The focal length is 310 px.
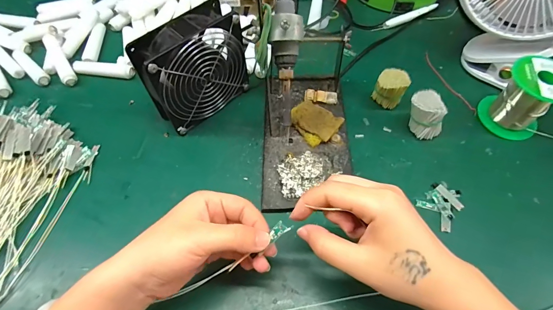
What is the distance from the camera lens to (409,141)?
380 millimetres

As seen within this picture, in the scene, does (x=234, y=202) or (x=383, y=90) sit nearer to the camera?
(x=234, y=202)

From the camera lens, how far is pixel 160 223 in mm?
248

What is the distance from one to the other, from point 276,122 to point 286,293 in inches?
7.75

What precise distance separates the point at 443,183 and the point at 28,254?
1.470 feet

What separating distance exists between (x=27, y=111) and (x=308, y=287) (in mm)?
403

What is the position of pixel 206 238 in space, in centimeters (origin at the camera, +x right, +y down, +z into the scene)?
(-5.2, 6.2, 23.0)

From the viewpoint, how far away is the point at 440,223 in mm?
324

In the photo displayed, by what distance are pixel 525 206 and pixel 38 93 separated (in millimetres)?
641

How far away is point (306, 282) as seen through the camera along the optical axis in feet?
0.97

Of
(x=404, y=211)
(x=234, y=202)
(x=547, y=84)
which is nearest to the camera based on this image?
(x=404, y=211)

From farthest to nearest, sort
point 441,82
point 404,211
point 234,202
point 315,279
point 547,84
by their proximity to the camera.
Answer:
point 441,82 > point 547,84 > point 315,279 > point 234,202 > point 404,211

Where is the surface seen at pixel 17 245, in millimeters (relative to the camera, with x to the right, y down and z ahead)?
(-267, 93, 321)

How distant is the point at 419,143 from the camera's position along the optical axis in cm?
37.7

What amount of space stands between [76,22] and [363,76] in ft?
1.54

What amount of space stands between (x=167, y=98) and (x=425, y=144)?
1.004ft

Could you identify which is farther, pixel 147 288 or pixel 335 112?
pixel 335 112

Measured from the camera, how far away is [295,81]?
1.399ft

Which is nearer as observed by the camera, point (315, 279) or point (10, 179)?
point (315, 279)

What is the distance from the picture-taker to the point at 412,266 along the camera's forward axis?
0.21 m

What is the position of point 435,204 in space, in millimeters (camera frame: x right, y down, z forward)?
(169, 53, 333)

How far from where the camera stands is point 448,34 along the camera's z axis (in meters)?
0.49

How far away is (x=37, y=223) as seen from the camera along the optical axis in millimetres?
335
